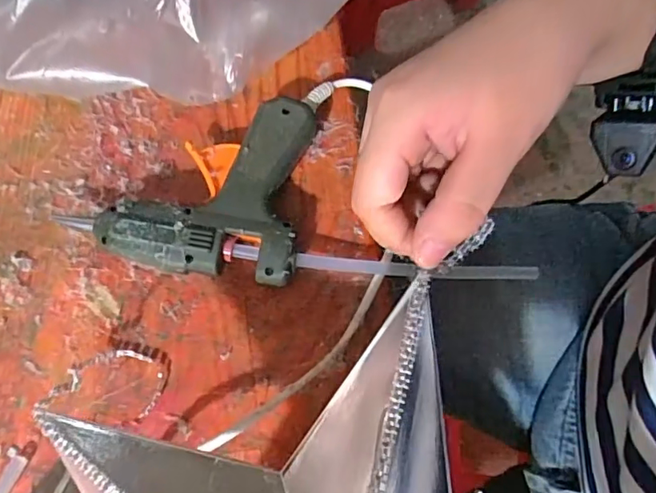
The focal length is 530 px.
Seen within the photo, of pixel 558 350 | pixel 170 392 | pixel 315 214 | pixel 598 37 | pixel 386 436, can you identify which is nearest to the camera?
pixel 386 436

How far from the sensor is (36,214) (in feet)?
1.037

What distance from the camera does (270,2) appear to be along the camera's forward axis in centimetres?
28.7

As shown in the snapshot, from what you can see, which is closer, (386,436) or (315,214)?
(386,436)

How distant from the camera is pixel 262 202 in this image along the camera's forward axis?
295mm

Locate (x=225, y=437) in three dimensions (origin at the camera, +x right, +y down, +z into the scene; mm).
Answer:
(-50, 93, 256)

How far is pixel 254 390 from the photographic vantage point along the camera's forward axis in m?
0.289

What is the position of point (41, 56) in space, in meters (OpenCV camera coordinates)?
(-0.132, -0.087, 0.242)

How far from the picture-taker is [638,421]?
0.810 feet

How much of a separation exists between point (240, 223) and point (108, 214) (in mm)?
72

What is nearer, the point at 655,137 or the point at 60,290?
the point at 655,137

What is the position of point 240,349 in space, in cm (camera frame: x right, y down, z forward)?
(-4.9, 5.8, 29.5)

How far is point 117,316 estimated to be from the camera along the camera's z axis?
0.299 m

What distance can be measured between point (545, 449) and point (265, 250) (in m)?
0.265

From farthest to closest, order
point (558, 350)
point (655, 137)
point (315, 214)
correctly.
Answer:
1. point (558, 350)
2. point (315, 214)
3. point (655, 137)

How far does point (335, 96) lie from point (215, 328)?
163 mm

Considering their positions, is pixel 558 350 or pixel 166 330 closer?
pixel 166 330

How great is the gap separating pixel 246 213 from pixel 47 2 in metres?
0.133

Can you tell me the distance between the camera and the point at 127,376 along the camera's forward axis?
0.289 meters

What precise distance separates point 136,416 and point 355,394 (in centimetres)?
11.9

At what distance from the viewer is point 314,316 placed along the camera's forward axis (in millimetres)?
301

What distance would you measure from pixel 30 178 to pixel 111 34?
4.95 inches

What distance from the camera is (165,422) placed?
282mm
